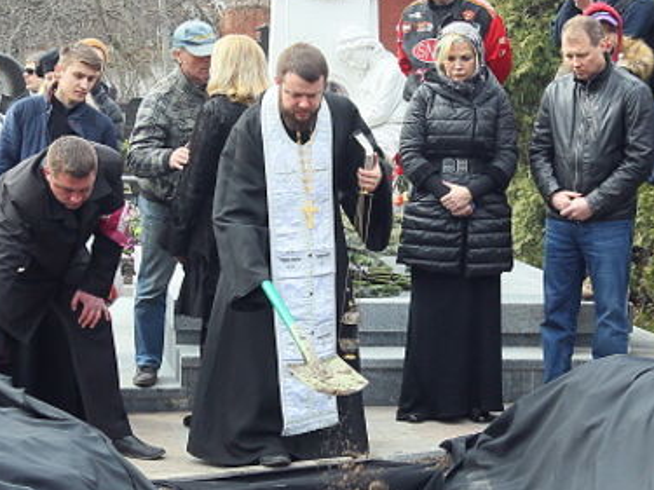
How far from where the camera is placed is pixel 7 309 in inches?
240

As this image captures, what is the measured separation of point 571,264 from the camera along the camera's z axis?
7131 millimetres

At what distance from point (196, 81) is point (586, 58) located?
6.25 ft

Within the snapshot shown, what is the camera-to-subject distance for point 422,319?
722cm

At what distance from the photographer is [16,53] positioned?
29.9 metres

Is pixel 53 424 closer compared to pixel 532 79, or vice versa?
pixel 53 424

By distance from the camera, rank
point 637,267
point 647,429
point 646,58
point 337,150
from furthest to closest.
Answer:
1. point 637,267
2. point 646,58
3. point 337,150
4. point 647,429

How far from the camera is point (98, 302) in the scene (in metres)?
6.33

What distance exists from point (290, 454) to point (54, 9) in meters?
21.6

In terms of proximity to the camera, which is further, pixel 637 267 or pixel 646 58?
pixel 637 267

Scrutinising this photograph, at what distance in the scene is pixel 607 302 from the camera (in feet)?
23.0

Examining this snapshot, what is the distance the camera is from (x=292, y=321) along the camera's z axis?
20.2 feet

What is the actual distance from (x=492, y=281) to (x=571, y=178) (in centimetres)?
63

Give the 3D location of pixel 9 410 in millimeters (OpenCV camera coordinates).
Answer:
(-1011, 528, 4709)

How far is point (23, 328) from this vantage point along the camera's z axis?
6.19 metres

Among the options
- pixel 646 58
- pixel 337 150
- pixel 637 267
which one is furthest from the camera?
pixel 637 267

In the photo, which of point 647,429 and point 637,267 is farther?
point 637,267

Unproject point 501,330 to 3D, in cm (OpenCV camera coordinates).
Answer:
(91, 45, 768)

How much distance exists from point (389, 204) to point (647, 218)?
3132 mm

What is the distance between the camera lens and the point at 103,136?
277 inches

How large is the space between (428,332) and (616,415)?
101 inches

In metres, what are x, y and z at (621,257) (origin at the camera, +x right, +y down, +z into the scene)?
(1.40, 0.06, 7.01)

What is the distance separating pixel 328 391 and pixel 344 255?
1044 mm
